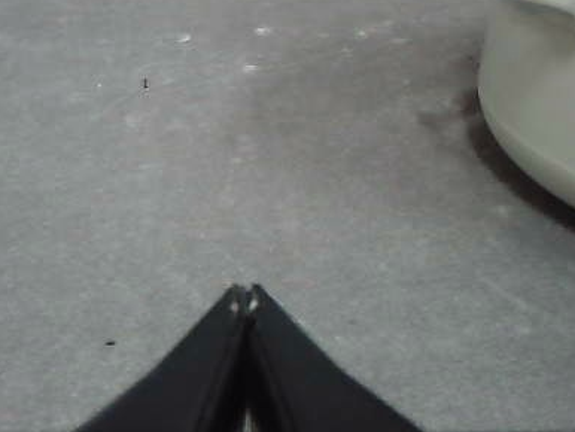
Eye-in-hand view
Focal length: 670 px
[request] the point at [453, 341] vs the point at [262, 151], which is further away
[reply] the point at [262, 151]
[request] please estimate depth for the point at [256, 43]
[reply] 53.0 cm
[request] Q: distance between the point at [256, 43] and the point at [110, 292]?
[reply] 28.7 cm
